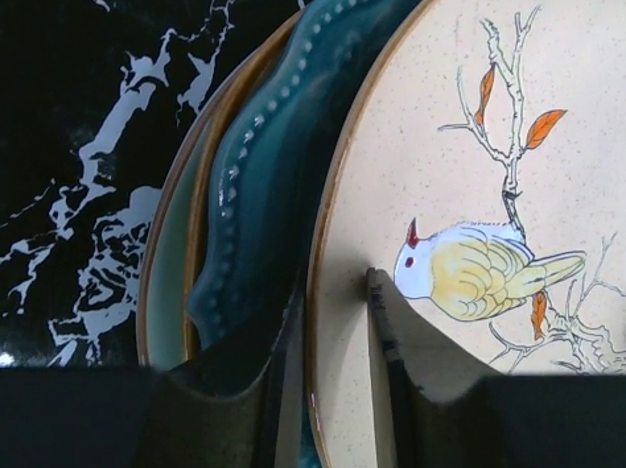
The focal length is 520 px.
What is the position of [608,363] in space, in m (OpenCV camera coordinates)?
(0.134, 0.059, 0.225)

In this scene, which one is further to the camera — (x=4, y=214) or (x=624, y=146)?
(x=624, y=146)

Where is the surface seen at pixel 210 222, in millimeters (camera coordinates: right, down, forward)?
(-23, -3, 121)

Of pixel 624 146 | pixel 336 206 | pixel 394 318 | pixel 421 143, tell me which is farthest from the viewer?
pixel 624 146

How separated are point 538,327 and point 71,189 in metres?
0.177

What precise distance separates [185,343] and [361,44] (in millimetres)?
88

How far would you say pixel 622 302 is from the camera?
0.221 m

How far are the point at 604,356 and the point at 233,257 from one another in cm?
18.7

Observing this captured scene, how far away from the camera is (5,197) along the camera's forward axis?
137 millimetres

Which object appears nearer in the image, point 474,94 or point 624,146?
point 474,94

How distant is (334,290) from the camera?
13.2 centimetres

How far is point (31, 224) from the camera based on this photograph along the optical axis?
14.1 cm

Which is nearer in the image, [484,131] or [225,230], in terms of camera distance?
[225,230]

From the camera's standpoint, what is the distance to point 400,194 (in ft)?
0.481

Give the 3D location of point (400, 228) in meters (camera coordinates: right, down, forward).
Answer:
(0.026, -0.002, 0.152)

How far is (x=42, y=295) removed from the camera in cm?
14.7

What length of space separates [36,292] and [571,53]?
0.178 m

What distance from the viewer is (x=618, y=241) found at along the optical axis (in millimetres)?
210

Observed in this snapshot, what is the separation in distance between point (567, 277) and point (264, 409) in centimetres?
17.9

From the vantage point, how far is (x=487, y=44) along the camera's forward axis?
145 mm

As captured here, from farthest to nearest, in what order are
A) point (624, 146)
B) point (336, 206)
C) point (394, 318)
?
1. point (624, 146)
2. point (336, 206)
3. point (394, 318)

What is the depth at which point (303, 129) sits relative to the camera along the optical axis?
0.417 feet
